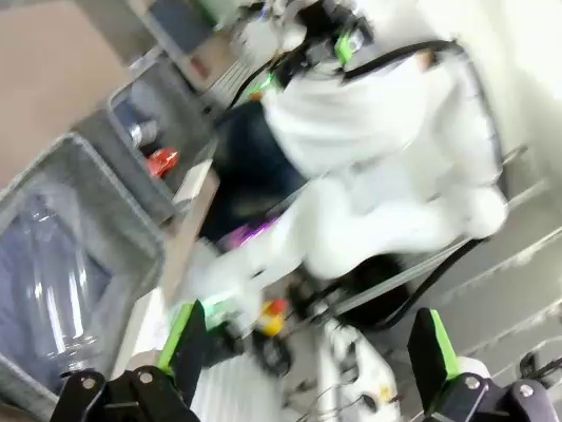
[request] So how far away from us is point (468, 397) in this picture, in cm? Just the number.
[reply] 9
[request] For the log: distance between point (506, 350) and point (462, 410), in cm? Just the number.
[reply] 296
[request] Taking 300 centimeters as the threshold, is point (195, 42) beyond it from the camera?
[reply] Nope.
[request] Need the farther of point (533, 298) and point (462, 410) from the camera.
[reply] point (533, 298)
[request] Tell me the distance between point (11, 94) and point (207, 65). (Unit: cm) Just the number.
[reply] 139
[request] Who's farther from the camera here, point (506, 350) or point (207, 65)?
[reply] point (506, 350)
